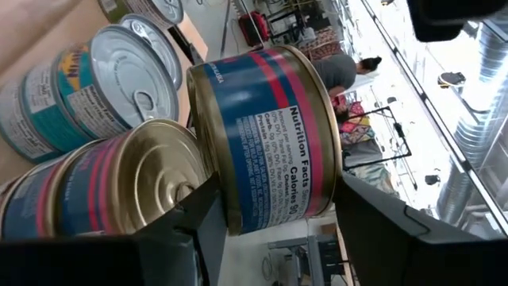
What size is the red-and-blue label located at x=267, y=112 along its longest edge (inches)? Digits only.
2.7
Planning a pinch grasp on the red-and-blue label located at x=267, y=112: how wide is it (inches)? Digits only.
1.2
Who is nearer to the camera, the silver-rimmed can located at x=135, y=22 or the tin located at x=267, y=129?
tin
